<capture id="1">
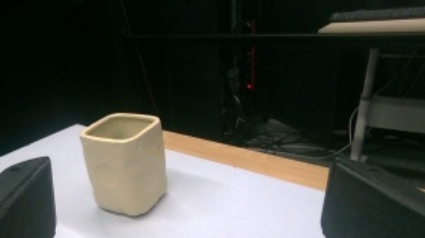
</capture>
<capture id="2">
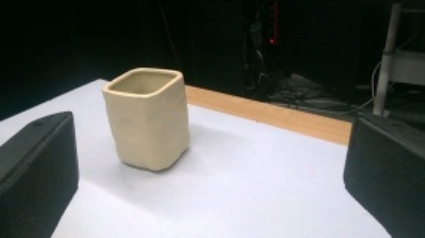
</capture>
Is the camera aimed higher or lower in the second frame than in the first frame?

lower

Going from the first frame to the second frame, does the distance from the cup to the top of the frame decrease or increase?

decrease

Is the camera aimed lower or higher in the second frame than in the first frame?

lower

